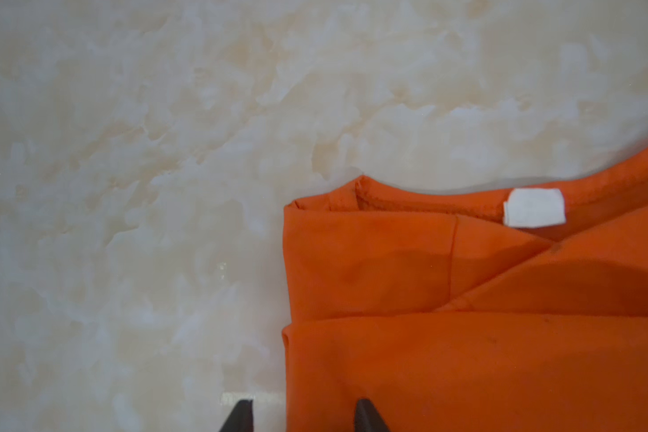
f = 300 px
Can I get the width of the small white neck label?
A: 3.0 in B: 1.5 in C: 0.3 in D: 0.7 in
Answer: D
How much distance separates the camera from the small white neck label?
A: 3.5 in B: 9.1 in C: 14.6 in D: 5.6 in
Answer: D
